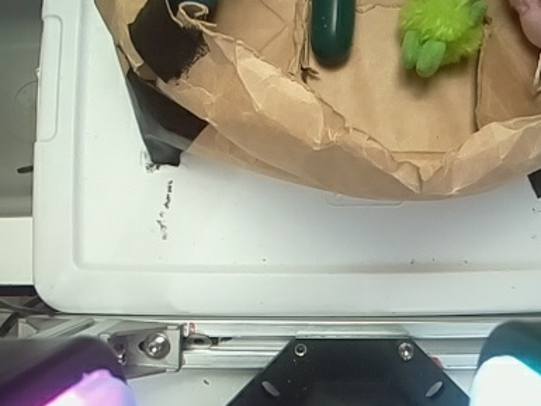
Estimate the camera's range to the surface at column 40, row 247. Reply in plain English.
Relative to the camera, the surface at column 40, row 247 sits at a depth of 11.4 inches.

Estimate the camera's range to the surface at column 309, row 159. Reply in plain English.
Relative to the camera, the surface at column 309, row 159 sits at a depth of 6.7 inches.

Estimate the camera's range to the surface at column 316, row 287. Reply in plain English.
Relative to the camera, the surface at column 316, row 287 sits at a depth of 10.9 inches.

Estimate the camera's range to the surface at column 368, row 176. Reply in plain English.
Relative to the camera, the surface at column 368, row 176 sits at a depth of 6.3 inches.

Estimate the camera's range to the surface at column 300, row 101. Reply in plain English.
Relative to the camera, the surface at column 300, row 101 sits at a depth of 6.3 inches.

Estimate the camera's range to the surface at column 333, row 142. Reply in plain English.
Relative to the camera, the surface at column 333, row 142 sits at a depth of 6.2 inches.

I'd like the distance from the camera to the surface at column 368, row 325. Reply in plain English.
The z-distance from the camera to the surface at column 368, row 325 is 10.8 inches.

